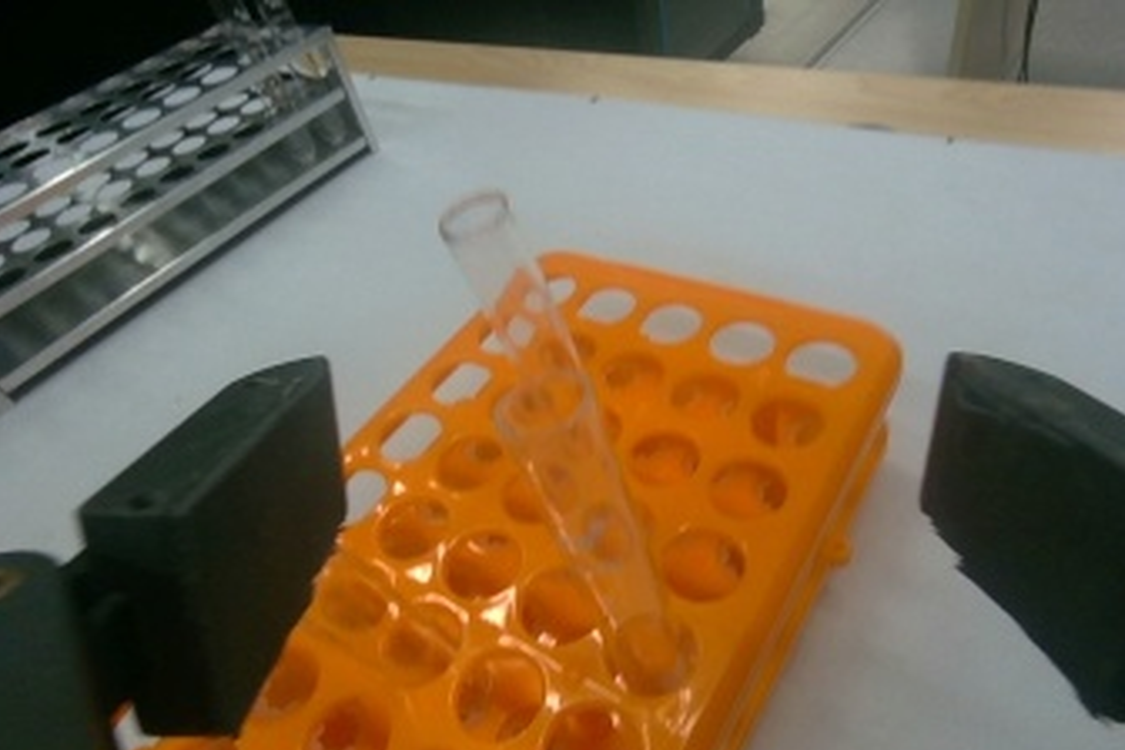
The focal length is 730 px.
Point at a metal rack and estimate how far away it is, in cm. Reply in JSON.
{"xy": [58, 222], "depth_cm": 33.3}
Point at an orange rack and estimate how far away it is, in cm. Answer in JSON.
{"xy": [443, 698], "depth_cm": 14.7}
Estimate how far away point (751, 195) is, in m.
0.34
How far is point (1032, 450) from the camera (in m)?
0.08
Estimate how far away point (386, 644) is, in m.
0.16
